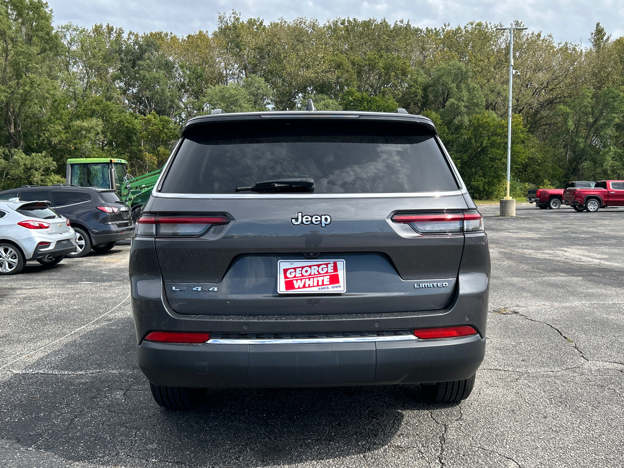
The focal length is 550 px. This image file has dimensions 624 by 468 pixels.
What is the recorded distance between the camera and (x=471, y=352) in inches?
115

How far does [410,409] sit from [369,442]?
562mm

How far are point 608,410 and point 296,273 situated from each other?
2389mm

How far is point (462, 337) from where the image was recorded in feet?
9.58

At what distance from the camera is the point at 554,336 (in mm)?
5475

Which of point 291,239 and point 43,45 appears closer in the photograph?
point 291,239

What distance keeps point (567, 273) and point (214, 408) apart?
7.98 m

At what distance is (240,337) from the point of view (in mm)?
2832

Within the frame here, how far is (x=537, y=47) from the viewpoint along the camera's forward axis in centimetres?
5490

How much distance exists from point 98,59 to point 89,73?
11.7 feet

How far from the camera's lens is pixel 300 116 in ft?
10.2

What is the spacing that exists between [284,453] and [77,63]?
60314mm

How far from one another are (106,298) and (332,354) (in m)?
5.90

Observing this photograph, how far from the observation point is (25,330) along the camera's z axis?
608cm

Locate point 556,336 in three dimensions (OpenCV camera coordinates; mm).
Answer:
(2482, 1040, 5471)

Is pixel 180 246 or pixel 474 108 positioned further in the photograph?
pixel 474 108

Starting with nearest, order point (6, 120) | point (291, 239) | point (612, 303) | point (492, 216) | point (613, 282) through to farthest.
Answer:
point (291, 239) < point (612, 303) < point (613, 282) < point (492, 216) < point (6, 120)

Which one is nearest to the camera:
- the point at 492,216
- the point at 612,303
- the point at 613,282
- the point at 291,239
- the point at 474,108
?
the point at 291,239

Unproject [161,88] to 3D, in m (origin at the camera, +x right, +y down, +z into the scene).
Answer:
(-16.37, -15.94, 60.72)

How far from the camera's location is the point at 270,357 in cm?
277

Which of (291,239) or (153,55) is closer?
(291,239)

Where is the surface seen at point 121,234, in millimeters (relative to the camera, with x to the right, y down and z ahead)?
(-4860, 22, 14153)

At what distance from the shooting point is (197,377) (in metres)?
2.85
